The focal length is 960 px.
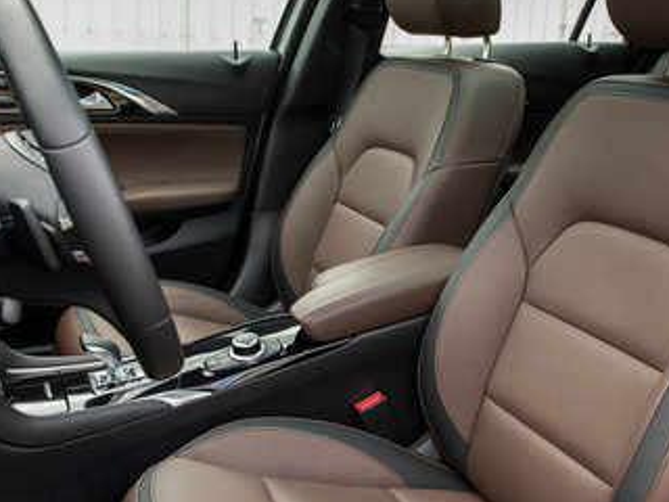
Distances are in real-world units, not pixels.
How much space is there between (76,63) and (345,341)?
4.14 feet

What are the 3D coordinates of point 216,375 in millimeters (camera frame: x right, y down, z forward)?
(-198, 210, 1635)

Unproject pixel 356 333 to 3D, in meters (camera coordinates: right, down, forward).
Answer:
(0.04, 0.15, 1.72)

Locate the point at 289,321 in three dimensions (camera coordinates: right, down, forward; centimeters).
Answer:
(-8, 13, 179)

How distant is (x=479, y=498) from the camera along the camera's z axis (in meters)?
1.53

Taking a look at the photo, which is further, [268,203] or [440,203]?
[268,203]

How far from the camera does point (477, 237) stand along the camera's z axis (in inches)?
62.5

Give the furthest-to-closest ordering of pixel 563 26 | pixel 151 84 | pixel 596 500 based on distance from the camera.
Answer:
pixel 563 26
pixel 151 84
pixel 596 500

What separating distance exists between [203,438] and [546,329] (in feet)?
1.87

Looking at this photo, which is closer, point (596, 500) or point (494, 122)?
point (596, 500)

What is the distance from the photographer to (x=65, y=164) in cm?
101

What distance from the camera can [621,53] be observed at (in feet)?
11.1

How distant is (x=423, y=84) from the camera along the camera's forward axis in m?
2.34

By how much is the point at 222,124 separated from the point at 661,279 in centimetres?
171

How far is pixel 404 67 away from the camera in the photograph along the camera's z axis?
244 cm

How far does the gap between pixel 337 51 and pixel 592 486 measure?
182 cm

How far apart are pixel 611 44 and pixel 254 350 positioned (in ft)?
7.40

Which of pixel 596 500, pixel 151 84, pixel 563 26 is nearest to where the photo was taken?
pixel 596 500

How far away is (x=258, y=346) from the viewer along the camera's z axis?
168 cm

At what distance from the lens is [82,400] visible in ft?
5.02

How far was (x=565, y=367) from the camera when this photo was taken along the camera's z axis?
1399mm

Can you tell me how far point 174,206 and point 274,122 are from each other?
38cm

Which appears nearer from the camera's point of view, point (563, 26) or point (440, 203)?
point (440, 203)
